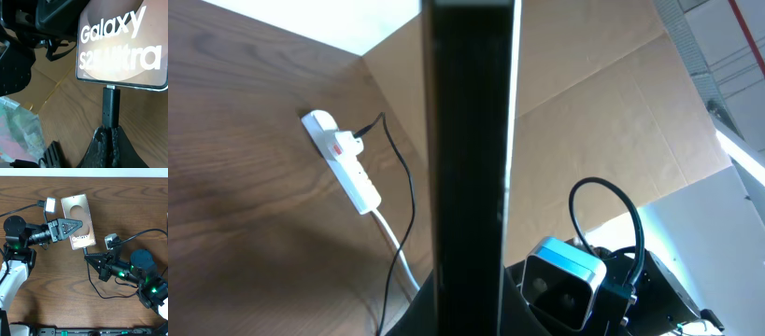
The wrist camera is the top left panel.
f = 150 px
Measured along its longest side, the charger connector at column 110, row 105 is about 2.4 cm.
